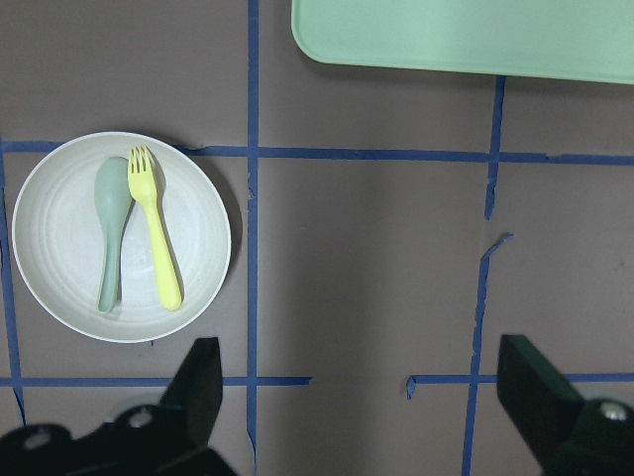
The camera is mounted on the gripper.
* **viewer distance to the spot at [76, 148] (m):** 0.414
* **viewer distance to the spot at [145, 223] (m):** 0.453
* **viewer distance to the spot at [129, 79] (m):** 0.430
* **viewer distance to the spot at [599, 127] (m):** 0.463
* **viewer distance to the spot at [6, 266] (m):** 0.456
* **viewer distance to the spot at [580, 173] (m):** 0.471
